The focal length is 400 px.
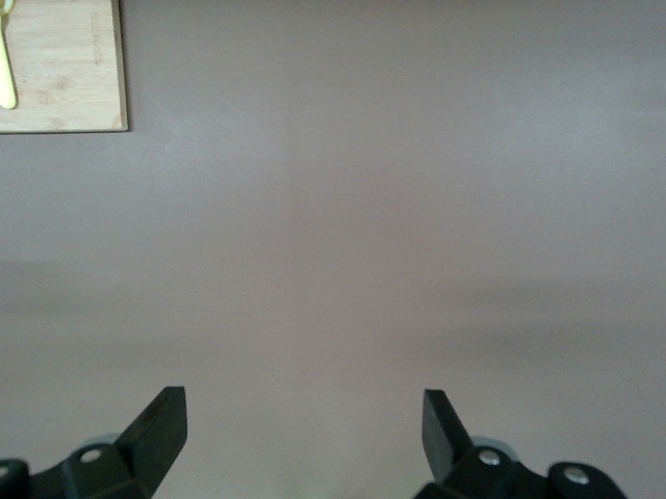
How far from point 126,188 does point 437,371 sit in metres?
0.538

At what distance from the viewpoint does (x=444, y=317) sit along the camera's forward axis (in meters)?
0.594

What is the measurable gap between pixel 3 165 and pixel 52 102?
0.125 metres

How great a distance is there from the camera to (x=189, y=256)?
60.0 centimetres

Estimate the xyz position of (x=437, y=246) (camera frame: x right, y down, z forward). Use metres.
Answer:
(0.147, -0.006, 0.580)

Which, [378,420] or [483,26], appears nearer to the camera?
[483,26]

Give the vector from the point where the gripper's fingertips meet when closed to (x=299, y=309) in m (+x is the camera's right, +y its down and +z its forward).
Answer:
(-0.044, 0.027, 0.440)

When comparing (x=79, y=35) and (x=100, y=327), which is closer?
(x=79, y=35)

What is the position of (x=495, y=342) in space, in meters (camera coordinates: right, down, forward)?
(0.238, 0.136, 0.596)

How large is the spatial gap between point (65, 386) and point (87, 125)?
41.1 cm

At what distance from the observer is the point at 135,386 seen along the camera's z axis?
633mm

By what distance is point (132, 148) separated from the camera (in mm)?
581

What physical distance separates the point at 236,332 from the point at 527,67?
0.559 meters

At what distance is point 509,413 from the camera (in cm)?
61.0

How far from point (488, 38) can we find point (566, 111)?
146 millimetres

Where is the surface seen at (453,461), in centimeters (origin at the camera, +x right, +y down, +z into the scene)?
(3.3, 5.9, 11.3)

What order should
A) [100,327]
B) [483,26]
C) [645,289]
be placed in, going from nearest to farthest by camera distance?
[483,26] < [645,289] < [100,327]

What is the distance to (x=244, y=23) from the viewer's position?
0.550 m

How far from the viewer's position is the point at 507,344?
1.953ft

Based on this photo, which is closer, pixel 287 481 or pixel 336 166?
pixel 336 166

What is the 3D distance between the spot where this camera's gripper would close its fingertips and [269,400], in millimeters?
503

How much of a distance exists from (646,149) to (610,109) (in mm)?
75

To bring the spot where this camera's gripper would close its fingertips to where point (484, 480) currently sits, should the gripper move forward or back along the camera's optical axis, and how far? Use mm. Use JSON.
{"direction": "back", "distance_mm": 69}

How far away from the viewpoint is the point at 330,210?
0.580m

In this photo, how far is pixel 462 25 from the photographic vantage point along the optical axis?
537 millimetres

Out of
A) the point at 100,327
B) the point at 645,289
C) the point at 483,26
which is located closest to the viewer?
the point at 483,26

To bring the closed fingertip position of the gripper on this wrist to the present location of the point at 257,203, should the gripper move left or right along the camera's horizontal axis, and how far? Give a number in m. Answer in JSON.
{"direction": "left", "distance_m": 0.102}
